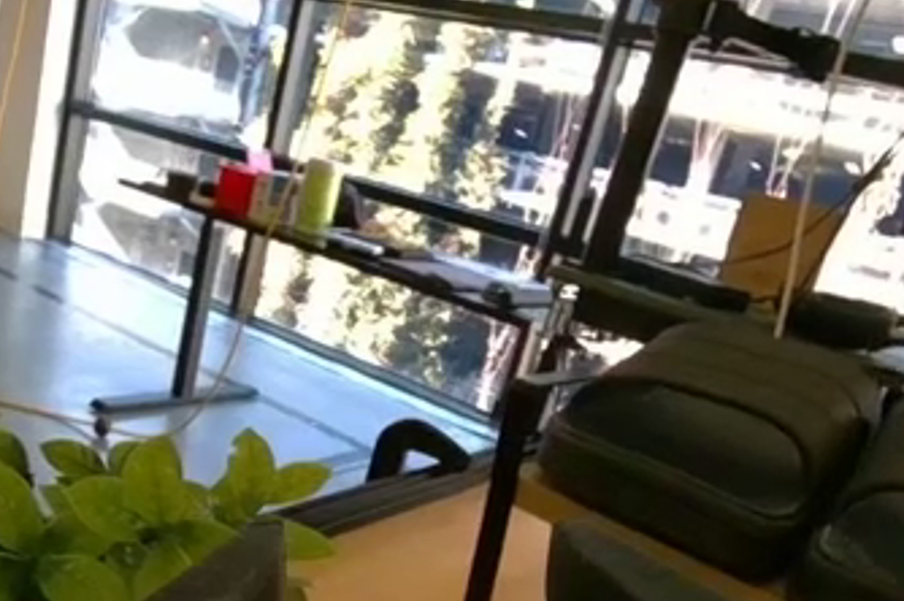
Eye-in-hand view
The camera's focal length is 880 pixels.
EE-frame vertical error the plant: down 5 centimeters
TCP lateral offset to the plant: left 9 centimeters
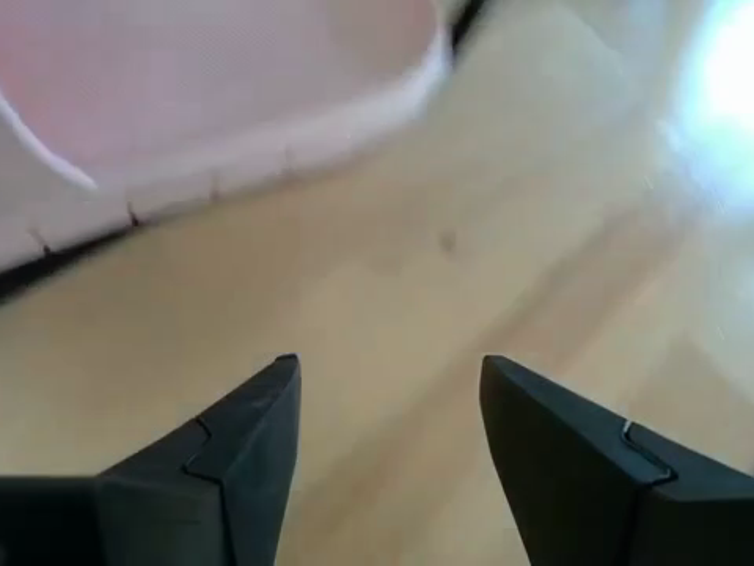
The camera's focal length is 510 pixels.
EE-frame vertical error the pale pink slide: up 5 centimeters
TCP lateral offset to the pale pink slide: left 10 centimeters
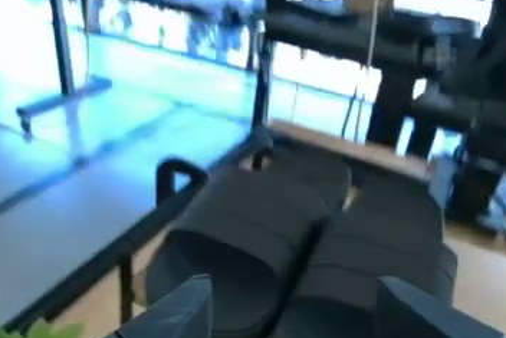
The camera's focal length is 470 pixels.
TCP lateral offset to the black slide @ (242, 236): left 2 centimeters
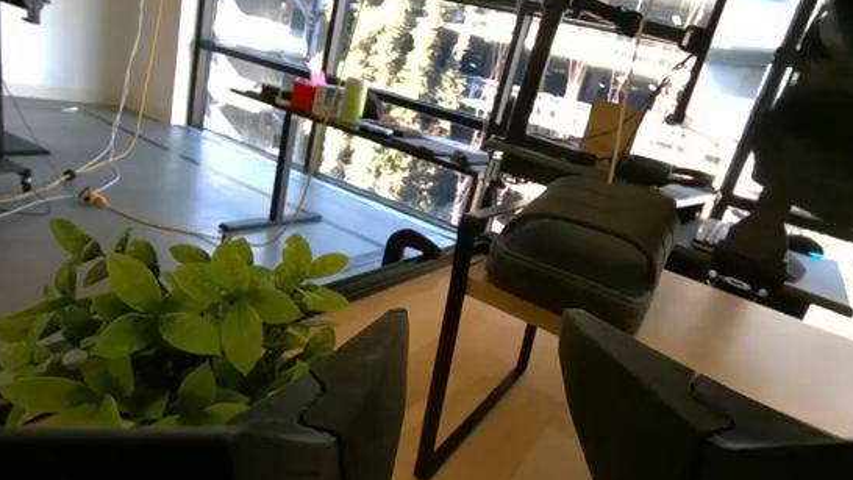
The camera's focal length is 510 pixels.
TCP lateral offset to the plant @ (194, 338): left 10 centimeters
